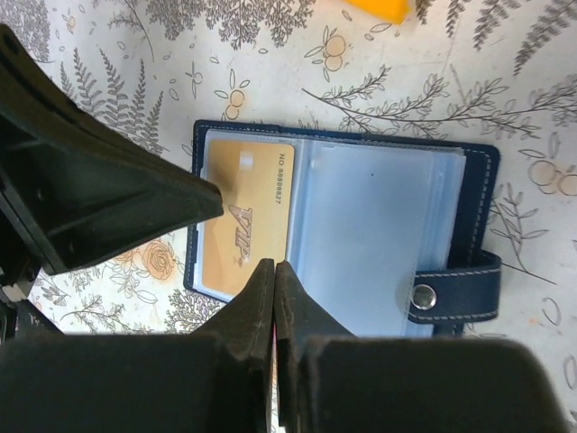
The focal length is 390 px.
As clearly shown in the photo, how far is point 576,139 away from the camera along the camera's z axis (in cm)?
14.7

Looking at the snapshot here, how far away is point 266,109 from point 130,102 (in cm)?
10.8

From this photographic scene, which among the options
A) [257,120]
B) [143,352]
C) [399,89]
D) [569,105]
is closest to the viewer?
[143,352]

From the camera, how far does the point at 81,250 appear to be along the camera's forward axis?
0.181m

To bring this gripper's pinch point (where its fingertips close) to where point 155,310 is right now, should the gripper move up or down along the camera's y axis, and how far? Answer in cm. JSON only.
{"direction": "down", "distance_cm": 4.5}

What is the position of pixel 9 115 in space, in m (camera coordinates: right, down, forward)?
(-0.100, -0.036, 0.136)

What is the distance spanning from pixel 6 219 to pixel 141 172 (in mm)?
59

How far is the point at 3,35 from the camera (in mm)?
153

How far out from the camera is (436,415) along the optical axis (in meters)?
0.030

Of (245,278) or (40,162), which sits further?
(245,278)

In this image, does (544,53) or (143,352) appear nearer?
(143,352)

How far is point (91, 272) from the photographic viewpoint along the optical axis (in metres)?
0.297

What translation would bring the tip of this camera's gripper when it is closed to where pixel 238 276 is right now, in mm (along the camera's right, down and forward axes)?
(-23, 13, 66)

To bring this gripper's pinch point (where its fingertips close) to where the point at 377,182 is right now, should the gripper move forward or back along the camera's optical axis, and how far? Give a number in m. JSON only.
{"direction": "forward", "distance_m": 0.020}

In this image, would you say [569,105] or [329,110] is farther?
[329,110]

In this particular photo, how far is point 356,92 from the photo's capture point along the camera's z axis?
185mm

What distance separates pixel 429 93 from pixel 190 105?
136 millimetres

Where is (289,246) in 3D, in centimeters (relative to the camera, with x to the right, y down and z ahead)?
(0.1, 1.5, 19.6)

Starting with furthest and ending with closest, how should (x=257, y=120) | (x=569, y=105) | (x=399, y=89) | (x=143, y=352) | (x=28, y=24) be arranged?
(x=28, y=24) > (x=257, y=120) > (x=399, y=89) > (x=569, y=105) > (x=143, y=352)

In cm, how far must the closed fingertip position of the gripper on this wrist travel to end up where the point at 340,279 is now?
4.6

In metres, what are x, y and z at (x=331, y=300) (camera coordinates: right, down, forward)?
(0.020, 0.040, 0.187)

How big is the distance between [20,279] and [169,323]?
0.383 feet

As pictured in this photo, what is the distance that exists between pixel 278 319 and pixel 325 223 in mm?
102

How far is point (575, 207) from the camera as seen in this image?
14.9 centimetres

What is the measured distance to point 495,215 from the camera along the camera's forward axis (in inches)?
6.38

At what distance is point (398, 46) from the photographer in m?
0.174

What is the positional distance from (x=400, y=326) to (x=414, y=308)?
1.3 centimetres
